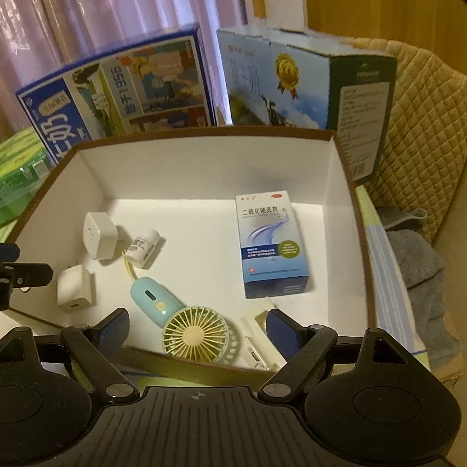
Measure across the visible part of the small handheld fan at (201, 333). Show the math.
True span ≈ 6.2 cm
Opposite edges: (164, 325), (229, 340)
Span in pixels = √((229 − 164)² + (340 − 325)²) = 67 px
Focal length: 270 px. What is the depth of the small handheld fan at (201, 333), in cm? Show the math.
Depth = focal length × true span ÷ span in pixels = 270 × 6.2 ÷ 67 = 25.0 cm
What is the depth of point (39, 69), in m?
1.019
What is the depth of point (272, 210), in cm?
29.5
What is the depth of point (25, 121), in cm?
127.1
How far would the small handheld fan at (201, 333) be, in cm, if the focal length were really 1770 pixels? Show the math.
Depth = focal length × true span ÷ span in pixels = 1770 × 6.2 ÷ 67 = 163.8 cm
